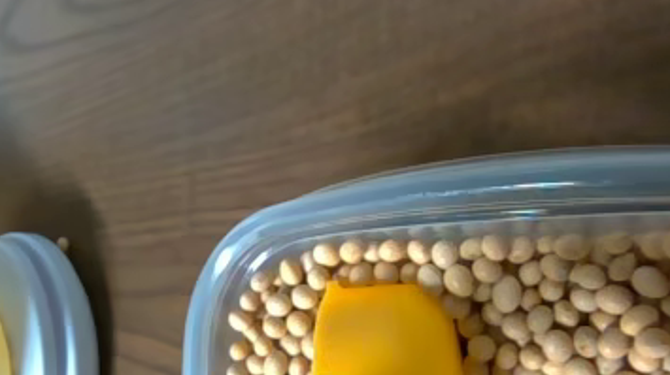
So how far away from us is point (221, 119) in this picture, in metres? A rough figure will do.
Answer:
Roughly 0.28 m from the viewpoint.
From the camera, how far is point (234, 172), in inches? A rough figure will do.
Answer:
The depth is 11 in.
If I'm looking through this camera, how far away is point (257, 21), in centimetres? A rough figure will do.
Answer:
It's roughly 27 cm from the lens.
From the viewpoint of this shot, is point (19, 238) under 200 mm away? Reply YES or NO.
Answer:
NO.
